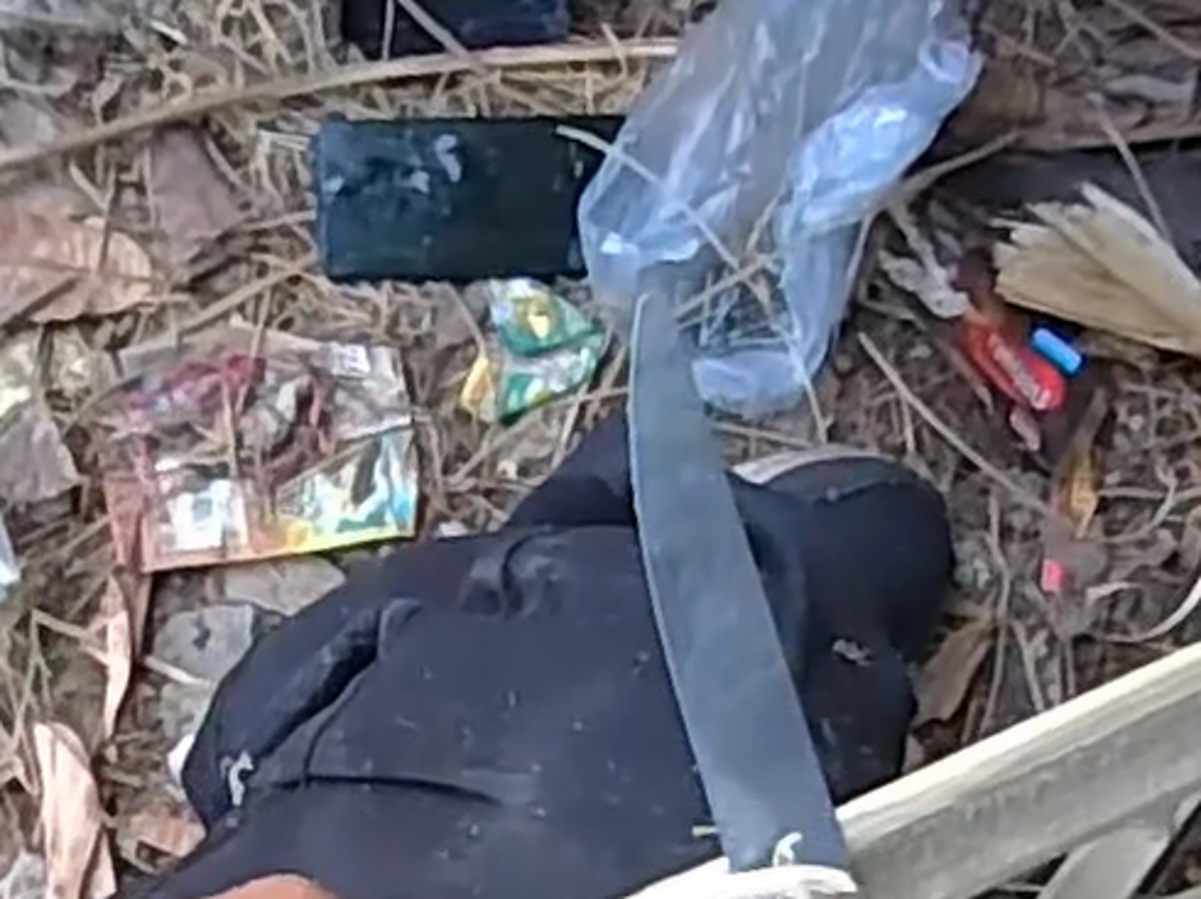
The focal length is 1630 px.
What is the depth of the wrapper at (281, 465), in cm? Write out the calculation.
Edges: (103, 454), (419, 454)
True size ≈ 14.7 cm
Apparent size = 419 - 103 = 316 px
Depth = focal length * true size / apparent size = 1630 * 14.7 / 316 = 75.8 cm
